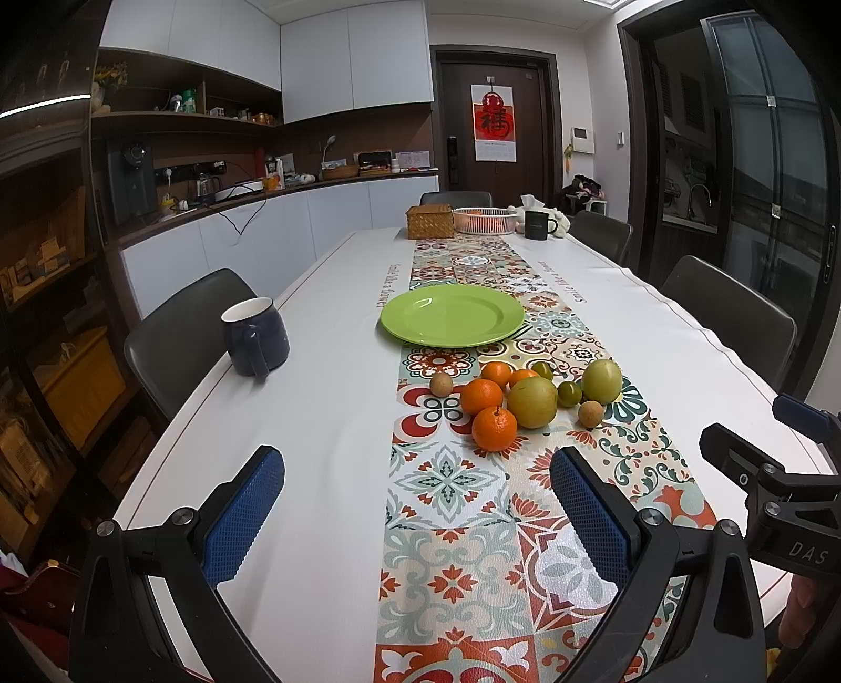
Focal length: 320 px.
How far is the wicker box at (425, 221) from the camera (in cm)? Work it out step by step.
Actual size ≈ 16.1 cm
Edges: (406, 223), (454, 220)
Apparent size = √((454 − 406)² + (223 − 220)²) = 48 px
Distance from the camera = focal length × actual size / apparent size = 320 × 16.1 / 48 = 107.3 cm
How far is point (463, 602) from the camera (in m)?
0.166
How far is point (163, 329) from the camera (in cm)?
41.5
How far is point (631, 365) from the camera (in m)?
0.371
